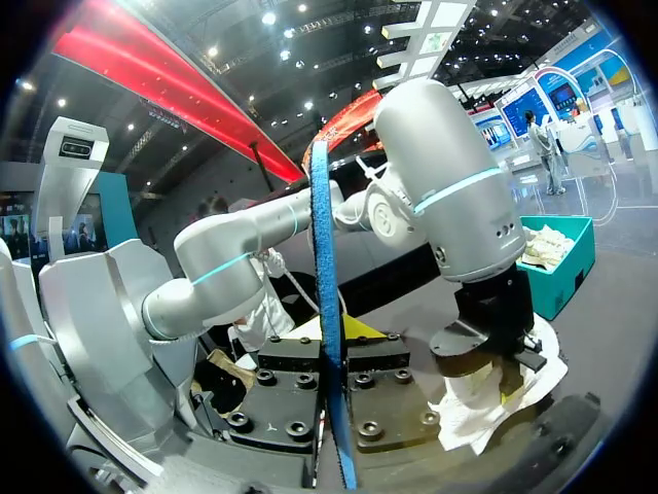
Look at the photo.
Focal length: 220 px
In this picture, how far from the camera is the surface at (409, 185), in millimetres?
185 millimetres
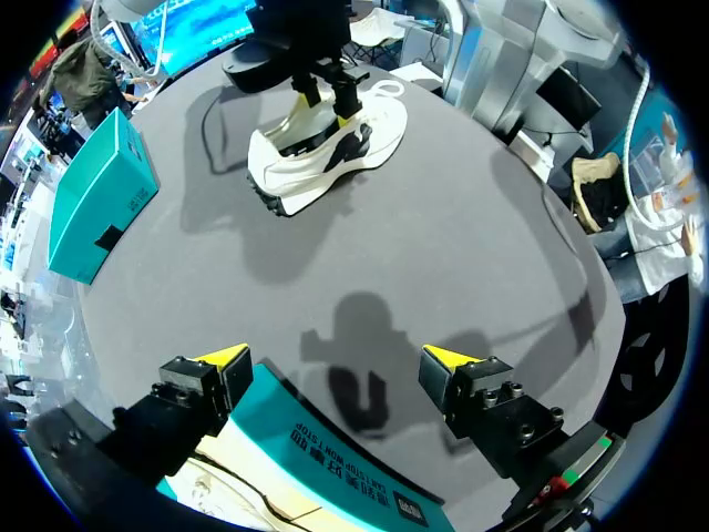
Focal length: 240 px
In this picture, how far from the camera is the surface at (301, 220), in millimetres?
323 millimetres
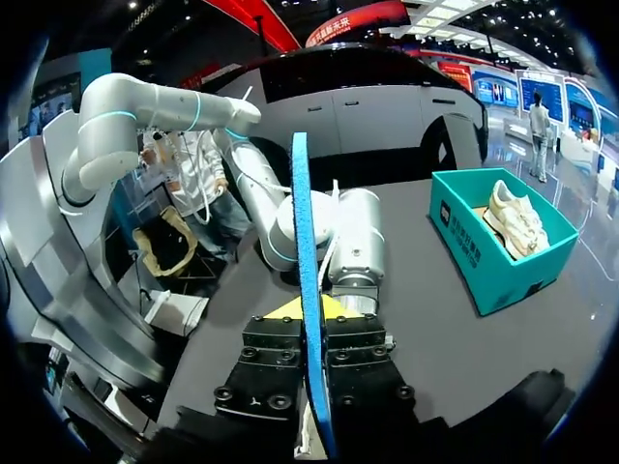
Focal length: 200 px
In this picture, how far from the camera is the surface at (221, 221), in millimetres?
1202 millimetres
